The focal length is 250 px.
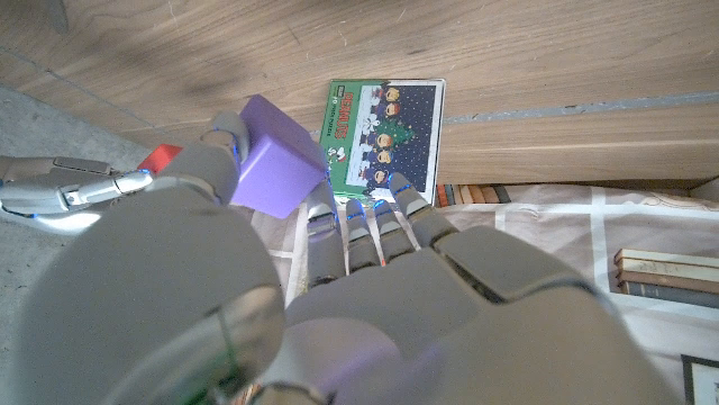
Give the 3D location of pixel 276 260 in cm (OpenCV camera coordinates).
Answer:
(-24.6, 15.3, 80.4)

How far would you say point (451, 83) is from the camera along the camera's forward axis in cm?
32.1

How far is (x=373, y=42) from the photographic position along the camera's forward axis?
0.933 ft

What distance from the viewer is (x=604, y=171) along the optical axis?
1.455ft

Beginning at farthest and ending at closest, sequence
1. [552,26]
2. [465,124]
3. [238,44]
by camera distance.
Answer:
[465,124] > [238,44] > [552,26]

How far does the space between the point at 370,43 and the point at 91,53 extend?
0.45 meters

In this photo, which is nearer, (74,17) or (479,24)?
(479,24)

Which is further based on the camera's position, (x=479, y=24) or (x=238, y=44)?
(x=238, y=44)

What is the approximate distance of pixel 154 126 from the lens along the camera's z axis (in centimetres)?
62.3

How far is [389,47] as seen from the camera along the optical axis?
288 millimetres

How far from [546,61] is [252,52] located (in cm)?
34.9

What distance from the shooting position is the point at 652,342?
1.310 ft

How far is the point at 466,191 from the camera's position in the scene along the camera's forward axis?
0.59 metres

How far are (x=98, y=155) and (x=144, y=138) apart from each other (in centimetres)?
12.0

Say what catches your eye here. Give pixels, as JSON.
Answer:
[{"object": "purple block", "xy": [273, 158]}]

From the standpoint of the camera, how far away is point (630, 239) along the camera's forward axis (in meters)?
0.44

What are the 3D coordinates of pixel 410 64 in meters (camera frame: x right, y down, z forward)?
(0.069, -0.159, 0.304)

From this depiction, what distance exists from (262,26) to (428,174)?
249 mm
